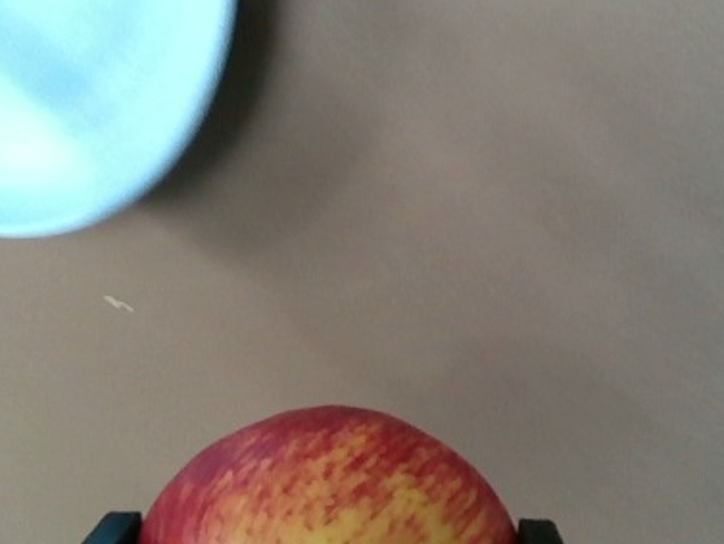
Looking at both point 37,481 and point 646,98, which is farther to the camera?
point 37,481

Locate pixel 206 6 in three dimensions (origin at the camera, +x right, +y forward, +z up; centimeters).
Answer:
(-4.2, 20.6, 7.2)

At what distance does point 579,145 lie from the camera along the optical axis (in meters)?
0.218

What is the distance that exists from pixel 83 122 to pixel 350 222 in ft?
0.299

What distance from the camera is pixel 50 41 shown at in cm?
23.4

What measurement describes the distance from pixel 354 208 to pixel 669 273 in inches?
4.01

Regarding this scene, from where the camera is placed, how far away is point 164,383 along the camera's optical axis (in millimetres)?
303

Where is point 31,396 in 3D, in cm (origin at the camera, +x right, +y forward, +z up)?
(-14.4, 32.6, -5.5)

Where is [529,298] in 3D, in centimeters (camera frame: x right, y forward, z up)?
(5.5, 24.5, -0.9)

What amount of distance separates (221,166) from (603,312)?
0.443 ft

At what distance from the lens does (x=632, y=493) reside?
27.3cm

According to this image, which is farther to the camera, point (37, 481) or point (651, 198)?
point (37, 481)

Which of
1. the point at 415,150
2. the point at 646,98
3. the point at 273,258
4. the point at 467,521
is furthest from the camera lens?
the point at 273,258

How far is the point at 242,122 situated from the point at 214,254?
0.052 meters

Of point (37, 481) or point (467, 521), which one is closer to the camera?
point (467, 521)

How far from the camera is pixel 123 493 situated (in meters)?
0.342

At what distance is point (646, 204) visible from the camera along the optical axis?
0.221 m

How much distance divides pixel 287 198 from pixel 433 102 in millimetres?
59

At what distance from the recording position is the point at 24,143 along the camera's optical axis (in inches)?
9.82

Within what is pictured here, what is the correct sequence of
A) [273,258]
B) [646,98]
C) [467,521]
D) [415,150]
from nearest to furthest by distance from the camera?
[467,521] < [646,98] < [415,150] < [273,258]

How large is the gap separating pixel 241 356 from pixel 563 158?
0.464ft

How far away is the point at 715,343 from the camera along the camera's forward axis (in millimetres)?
237

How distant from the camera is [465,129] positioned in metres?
0.224
